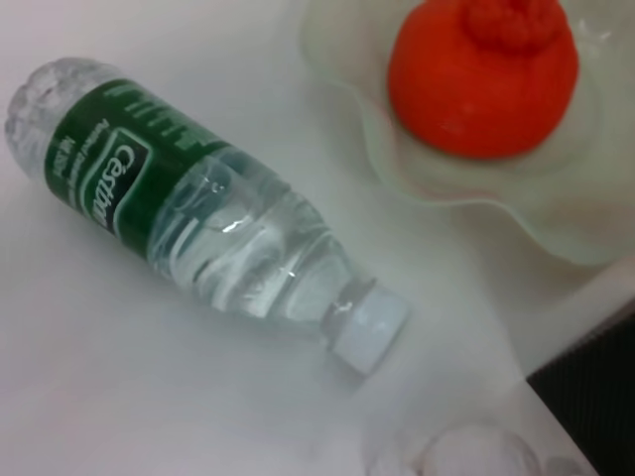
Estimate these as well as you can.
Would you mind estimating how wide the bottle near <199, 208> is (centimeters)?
5.7 cm
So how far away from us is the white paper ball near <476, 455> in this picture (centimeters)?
24.2 cm
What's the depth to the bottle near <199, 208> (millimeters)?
222 mm
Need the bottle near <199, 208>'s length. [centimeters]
17.8 cm
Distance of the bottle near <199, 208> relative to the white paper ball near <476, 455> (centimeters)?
14.6 cm
